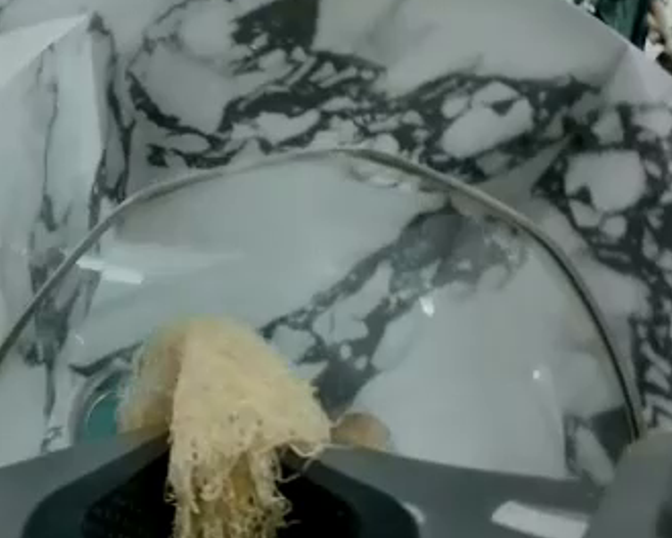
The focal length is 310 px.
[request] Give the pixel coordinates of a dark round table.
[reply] Not visible.
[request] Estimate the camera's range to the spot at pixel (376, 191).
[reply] Around 24.7 centimetres.
